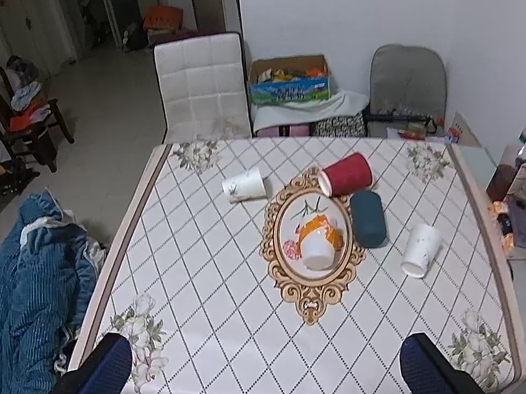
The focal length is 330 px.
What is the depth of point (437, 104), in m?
1.354
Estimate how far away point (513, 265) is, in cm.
59.4
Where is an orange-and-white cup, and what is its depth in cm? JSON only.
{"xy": [319, 244], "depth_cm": 59.2}
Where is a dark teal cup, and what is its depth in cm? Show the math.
Pixel: (368, 217)
Edge pixels: (363, 190), (373, 249)
Size in the image = √((373 − 363)² + (249 − 190)²) = 60 px
Actual size ≈ 12.4 cm
Distance from the camera = focal length × actual size / size in the image = 330 × 12.4 / 60 = 68.2 cm
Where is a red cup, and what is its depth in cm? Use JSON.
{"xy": [347, 182], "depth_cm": 69.8}
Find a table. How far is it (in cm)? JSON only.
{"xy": [239, 357], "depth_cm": 53.5}
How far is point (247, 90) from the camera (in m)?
1.401
